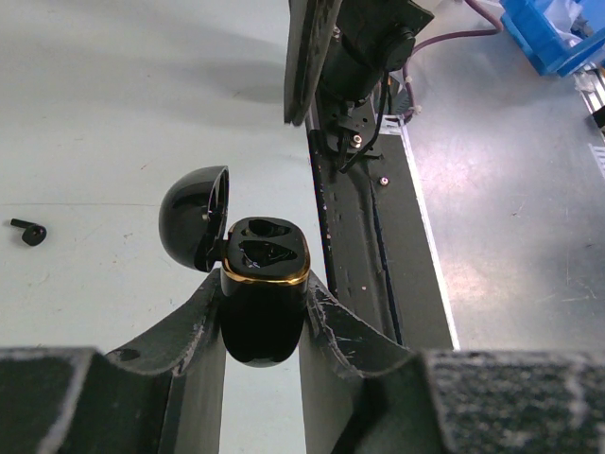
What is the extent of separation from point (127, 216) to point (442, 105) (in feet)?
1.43

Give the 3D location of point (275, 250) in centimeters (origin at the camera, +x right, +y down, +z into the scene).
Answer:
(-0.7, 0.6, 10.4)

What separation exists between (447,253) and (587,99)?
0.47 m

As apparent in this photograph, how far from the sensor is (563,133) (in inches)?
25.23

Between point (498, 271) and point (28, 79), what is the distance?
52.9 centimetres

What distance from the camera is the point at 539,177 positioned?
0.57 m

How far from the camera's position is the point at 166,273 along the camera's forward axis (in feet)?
1.12

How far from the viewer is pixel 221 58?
0.46 m

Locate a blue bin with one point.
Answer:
[566, 28]

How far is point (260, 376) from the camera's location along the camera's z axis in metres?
0.11

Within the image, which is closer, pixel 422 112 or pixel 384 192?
pixel 384 192

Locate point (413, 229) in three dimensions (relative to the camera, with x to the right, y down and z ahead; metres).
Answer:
(0.120, 0.003, 0.455)

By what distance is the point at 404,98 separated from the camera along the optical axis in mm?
536

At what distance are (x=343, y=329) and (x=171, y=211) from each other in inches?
1.95

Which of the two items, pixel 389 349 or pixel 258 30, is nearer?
pixel 389 349

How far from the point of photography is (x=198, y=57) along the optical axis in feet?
1.48

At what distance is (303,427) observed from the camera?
0.04m

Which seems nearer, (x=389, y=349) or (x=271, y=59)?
(x=389, y=349)
